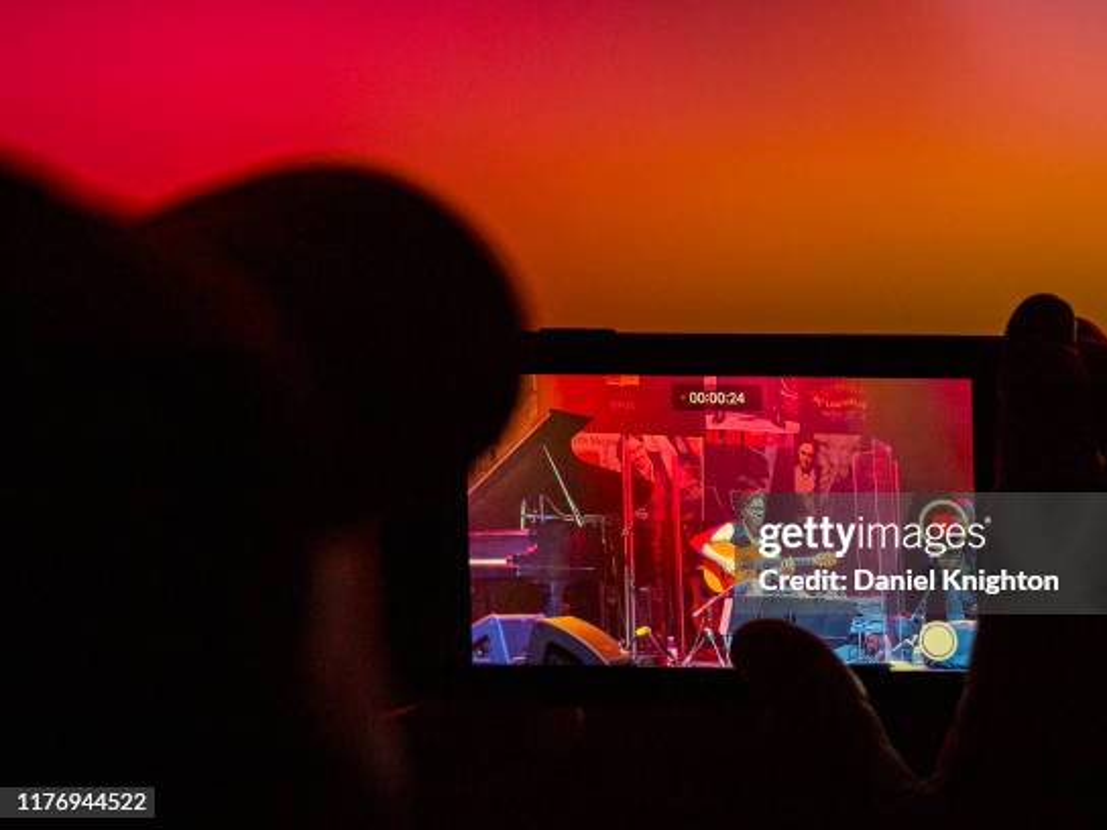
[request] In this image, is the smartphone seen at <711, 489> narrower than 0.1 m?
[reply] Yes.
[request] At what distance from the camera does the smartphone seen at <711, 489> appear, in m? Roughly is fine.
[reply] Roughly 0.39 m.
